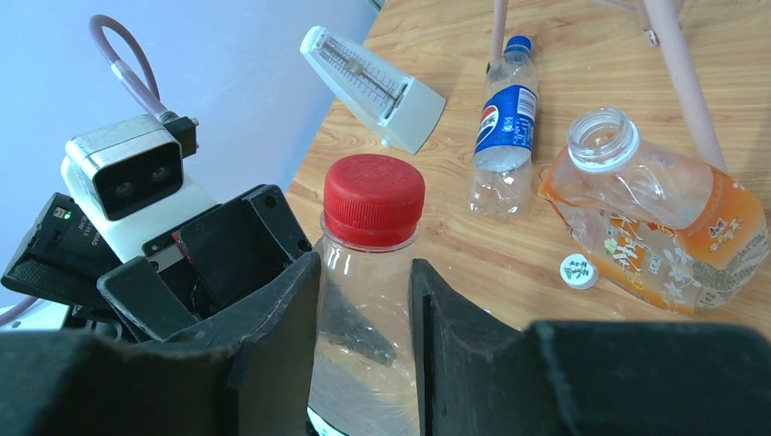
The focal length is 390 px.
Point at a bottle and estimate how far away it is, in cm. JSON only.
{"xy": [502, 168], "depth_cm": 39.4}
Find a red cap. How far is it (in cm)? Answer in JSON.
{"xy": [373, 183], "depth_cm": 11.5}
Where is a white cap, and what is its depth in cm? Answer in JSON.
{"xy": [579, 274], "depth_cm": 33.6}
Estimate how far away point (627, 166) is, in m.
0.185
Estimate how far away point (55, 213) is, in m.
0.224
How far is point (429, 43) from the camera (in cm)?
65.3
